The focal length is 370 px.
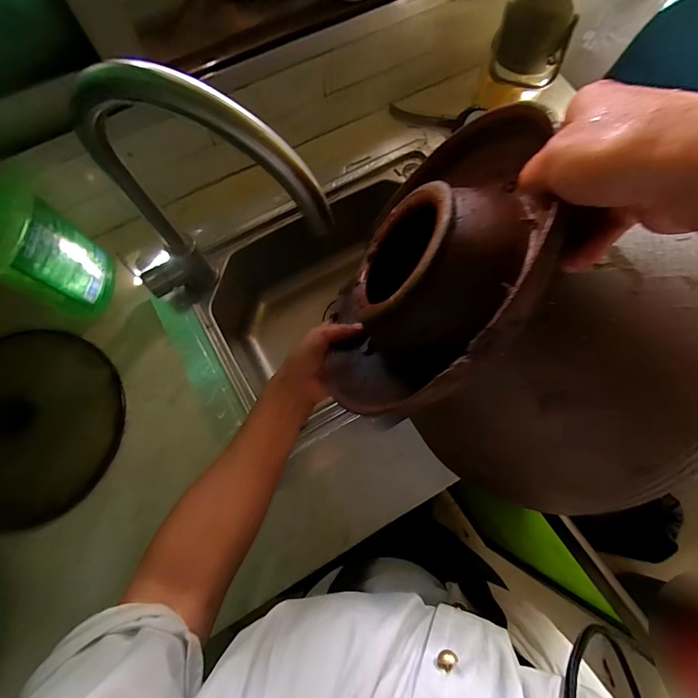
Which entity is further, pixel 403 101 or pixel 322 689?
pixel 403 101

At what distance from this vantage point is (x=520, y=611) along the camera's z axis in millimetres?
380

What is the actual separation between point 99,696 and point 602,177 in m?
0.323

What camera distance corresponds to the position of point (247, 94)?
0.509 meters

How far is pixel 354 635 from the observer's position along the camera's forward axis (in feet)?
0.734

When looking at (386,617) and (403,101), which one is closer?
(386,617)

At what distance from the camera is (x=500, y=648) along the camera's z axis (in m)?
0.224

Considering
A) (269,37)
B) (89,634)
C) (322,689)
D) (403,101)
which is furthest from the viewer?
(403,101)

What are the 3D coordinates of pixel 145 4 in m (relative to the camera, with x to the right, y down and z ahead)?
(-0.255, -0.432, 0.466)

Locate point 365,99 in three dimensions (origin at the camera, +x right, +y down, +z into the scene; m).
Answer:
(0.029, -0.419, 0.624)

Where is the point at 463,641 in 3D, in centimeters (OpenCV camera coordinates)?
(7.1, 18.2, 23.1)

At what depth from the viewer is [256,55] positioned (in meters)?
0.491

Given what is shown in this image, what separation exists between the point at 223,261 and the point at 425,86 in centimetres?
46.8

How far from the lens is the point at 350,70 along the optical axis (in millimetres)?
558

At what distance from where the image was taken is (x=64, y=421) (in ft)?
1.661

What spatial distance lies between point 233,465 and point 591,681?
0.389 m

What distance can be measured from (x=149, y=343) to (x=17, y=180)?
23.1 cm

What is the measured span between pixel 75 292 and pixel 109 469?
234mm

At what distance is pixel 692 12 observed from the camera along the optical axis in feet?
1.887

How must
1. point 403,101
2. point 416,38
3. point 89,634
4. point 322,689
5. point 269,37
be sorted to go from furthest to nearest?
point 403,101 → point 416,38 → point 269,37 → point 89,634 → point 322,689

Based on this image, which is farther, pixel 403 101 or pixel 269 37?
pixel 403 101

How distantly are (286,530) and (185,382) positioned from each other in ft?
0.792

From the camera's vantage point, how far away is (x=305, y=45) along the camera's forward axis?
51.1 centimetres
